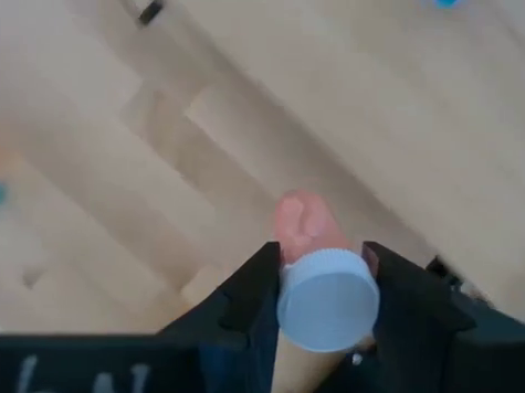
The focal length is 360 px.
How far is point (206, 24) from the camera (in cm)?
22.0
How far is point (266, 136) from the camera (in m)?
0.370
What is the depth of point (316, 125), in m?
0.226
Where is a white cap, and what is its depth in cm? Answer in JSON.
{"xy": [329, 296], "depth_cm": 8.4}
